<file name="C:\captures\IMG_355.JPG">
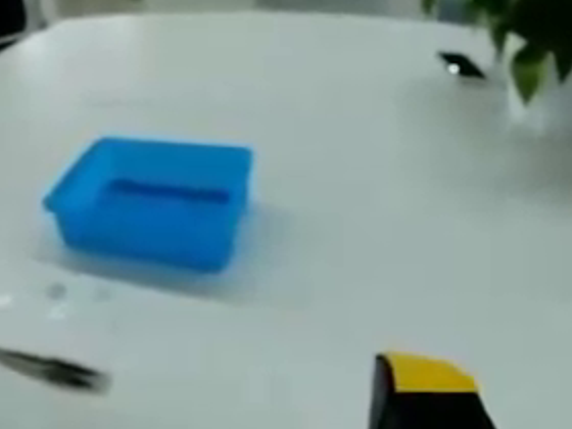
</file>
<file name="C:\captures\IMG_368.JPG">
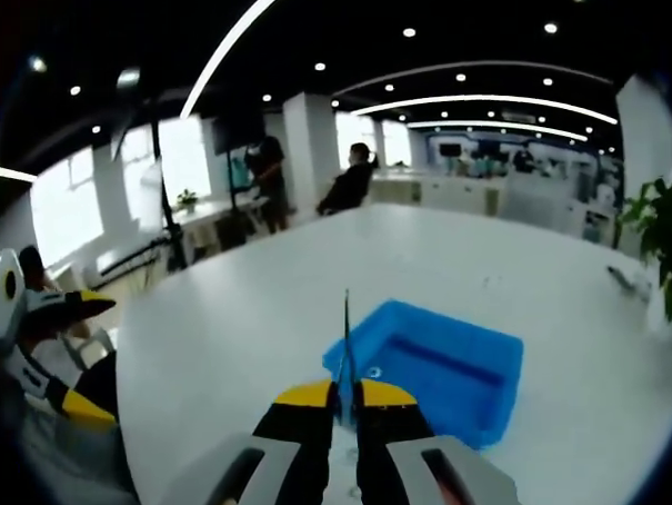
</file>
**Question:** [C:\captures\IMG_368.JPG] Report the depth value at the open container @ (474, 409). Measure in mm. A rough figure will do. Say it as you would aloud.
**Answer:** One hundred sixty-two millimetres

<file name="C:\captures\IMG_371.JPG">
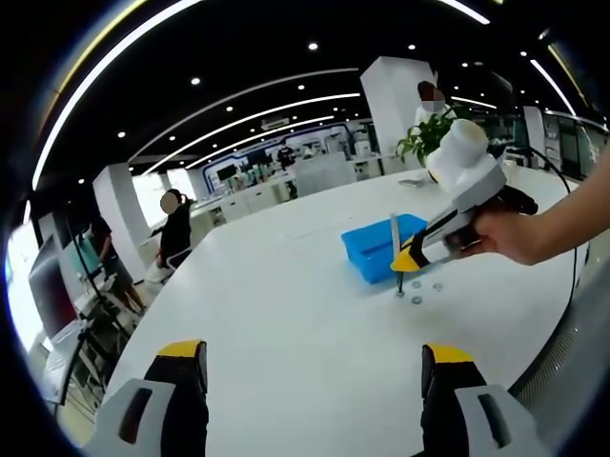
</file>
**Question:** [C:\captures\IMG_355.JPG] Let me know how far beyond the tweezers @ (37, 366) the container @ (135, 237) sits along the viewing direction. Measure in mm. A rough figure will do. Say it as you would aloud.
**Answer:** Eighty-seven millimetres

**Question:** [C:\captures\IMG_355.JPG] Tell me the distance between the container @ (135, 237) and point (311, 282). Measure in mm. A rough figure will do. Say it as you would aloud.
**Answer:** One hundred fifty-five millimetres

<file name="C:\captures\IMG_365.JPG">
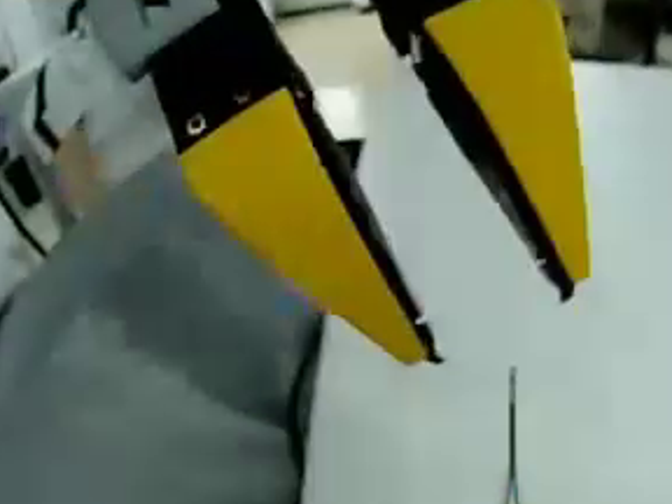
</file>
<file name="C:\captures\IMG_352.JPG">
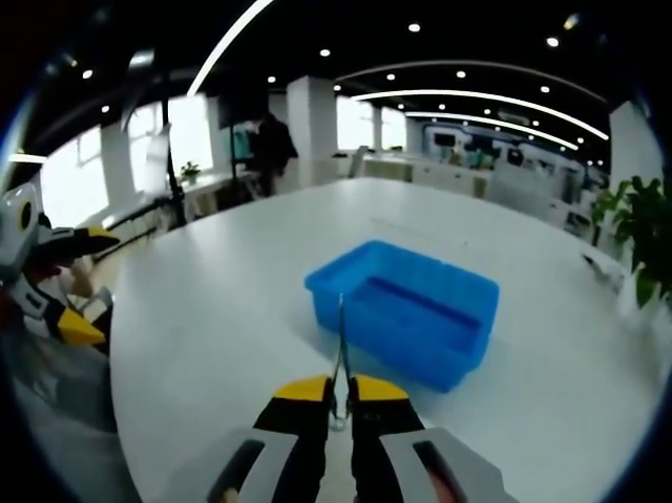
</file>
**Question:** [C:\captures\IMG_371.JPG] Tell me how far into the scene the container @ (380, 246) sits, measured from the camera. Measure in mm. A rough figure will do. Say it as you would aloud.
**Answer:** Four hundred twenty-one millimetres

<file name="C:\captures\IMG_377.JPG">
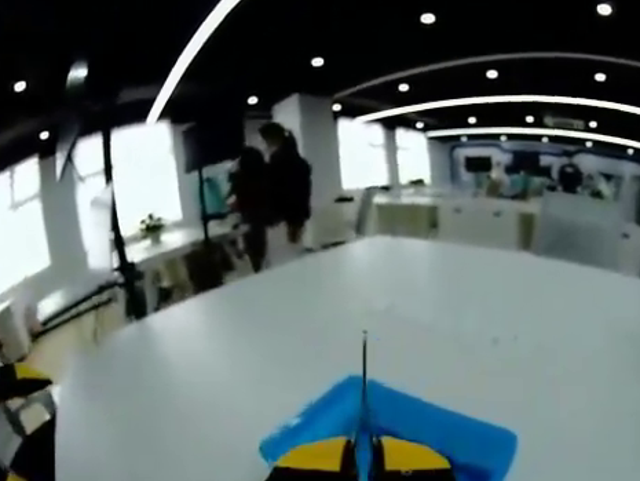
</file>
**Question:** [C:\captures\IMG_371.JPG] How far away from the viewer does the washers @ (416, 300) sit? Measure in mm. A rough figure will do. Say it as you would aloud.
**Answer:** Two hundred sixty-six millimetres

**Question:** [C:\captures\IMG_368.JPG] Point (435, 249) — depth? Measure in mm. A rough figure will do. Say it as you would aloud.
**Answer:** Five hundred forty-nine millimetres

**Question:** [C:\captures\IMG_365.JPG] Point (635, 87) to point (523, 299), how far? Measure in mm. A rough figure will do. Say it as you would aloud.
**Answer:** Four hundred thirty-five millimetres

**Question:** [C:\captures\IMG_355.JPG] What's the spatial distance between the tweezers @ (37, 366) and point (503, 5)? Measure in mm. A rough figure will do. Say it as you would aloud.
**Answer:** Six hundred forty-eight millimetres

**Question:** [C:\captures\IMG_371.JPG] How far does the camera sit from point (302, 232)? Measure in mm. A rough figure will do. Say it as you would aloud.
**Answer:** Six hundred thirty-five millimetres

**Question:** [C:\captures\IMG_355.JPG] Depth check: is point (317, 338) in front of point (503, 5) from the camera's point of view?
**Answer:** Yes

